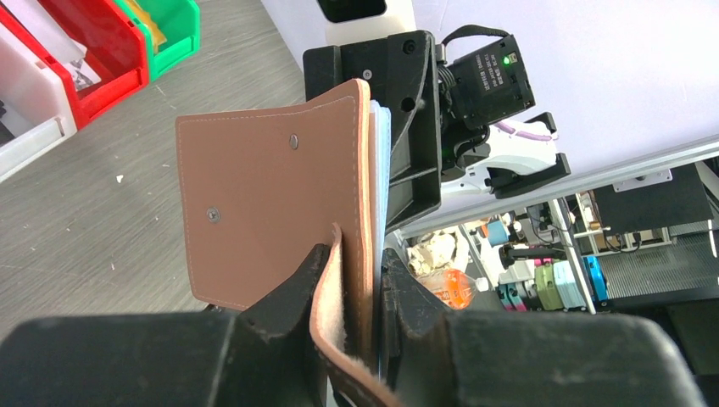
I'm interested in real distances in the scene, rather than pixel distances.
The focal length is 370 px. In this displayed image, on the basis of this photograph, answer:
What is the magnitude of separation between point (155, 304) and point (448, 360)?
476 millimetres

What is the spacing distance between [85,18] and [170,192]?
219mm

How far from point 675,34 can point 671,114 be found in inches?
5.73

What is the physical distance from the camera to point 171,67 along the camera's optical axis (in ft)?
1.777

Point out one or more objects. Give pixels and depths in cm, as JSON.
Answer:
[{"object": "card holder", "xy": [271, 203], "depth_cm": 15.1}]

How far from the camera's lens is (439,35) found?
28.81 inches

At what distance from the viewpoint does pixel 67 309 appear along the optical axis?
0.357 metres

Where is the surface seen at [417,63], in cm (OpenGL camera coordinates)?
(3.1, 7.5, -19.1)

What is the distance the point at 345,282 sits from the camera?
121 mm

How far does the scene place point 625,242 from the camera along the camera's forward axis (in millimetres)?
4826

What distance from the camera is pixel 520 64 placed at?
0.255 meters

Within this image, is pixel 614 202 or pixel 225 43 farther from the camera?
pixel 614 202

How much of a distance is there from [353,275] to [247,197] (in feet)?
0.219

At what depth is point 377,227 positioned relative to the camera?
0.383 ft

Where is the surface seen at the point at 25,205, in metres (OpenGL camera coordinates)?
(-0.325, 0.000, -0.353)

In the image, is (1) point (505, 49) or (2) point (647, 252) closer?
(1) point (505, 49)

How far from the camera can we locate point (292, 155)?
0.142m

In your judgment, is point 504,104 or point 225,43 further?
point 225,43
